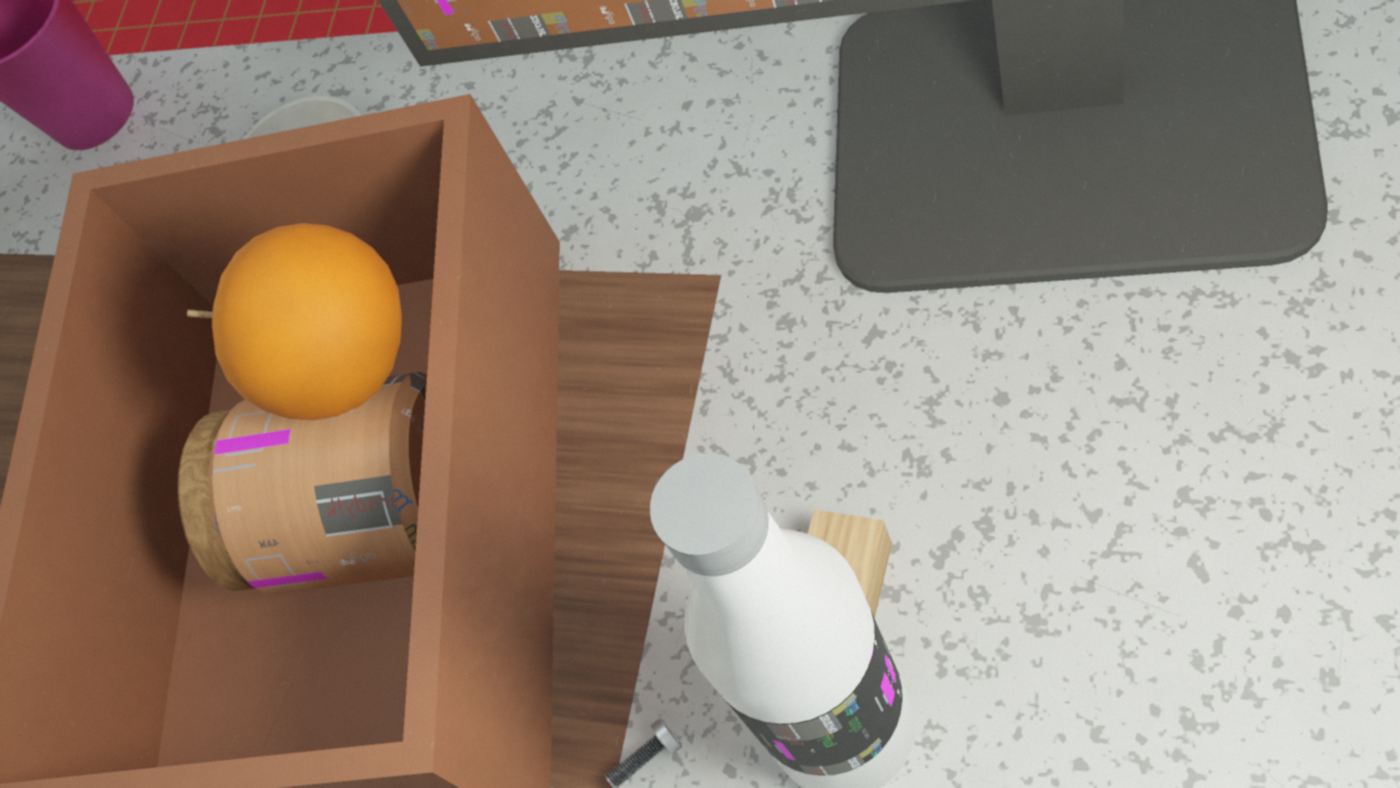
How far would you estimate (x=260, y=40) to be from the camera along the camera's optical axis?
6.235 feet

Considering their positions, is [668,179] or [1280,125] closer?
[1280,125]

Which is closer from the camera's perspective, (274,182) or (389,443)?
(389,443)

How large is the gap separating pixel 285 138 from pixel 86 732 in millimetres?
273

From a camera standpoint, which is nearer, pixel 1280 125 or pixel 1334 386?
pixel 1334 386

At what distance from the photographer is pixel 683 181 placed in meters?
0.747

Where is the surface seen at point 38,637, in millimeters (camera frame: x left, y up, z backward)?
(271, -100, -598)

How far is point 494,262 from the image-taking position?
2.114ft

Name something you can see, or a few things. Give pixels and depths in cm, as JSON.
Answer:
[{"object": "jar", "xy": [306, 493], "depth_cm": 61.0}, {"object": "bolt", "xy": [645, 753], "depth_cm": 60.2}]

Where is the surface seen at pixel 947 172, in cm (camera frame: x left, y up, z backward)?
(-11.8, 10.6, -69.7)

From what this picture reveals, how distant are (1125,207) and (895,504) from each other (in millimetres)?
174

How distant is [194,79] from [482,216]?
335 mm

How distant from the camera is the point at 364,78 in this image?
839 millimetres

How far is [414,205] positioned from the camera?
2.289 ft

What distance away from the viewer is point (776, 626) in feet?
1.447

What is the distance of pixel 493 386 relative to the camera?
61.9 centimetres

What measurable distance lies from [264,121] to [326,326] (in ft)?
0.974

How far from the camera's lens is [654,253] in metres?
0.730
